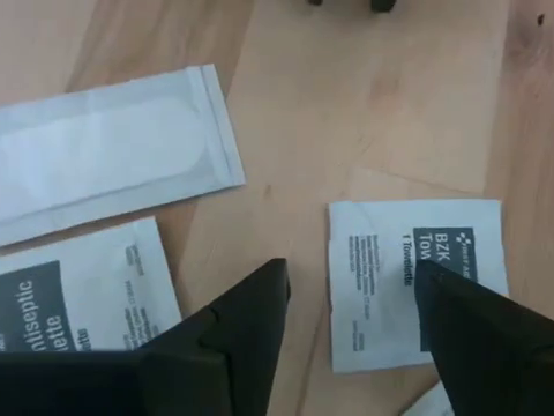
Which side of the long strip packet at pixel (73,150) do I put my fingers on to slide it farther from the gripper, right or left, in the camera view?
right
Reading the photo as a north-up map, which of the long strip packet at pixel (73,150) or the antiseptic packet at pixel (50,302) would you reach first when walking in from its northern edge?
the long strip packet
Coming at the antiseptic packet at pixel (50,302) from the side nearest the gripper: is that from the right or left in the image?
right
